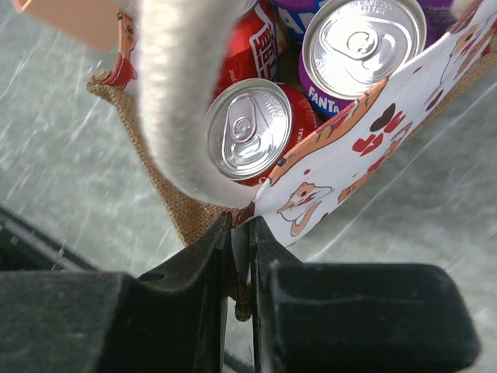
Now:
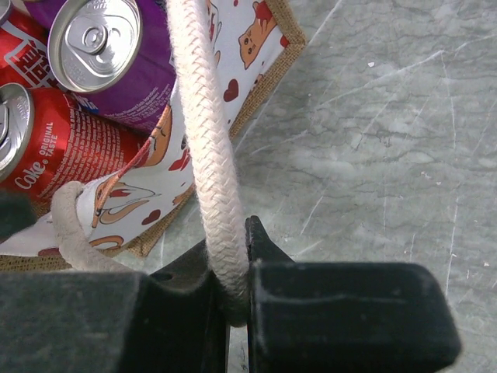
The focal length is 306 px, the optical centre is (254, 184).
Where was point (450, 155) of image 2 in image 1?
out of view
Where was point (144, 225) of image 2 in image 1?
hidden
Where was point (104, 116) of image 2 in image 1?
moved
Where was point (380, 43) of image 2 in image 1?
out of view
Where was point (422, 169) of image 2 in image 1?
out of view
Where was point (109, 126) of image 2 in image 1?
moved
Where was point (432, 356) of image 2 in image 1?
on the gripper
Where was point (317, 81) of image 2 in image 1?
[462, 158]
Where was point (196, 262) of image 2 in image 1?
on the gripper
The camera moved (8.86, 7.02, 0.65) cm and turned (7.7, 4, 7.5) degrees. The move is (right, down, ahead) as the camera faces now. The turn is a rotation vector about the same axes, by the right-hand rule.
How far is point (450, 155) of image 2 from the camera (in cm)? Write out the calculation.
Same point in image 1: out of view, so can't triangulate
Estimated depth ≈ 19.8 cm
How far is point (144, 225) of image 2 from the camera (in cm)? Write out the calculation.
Same point in image 1: hidden, so can't triangulate
Estimated depth ≈ 20.6 cm
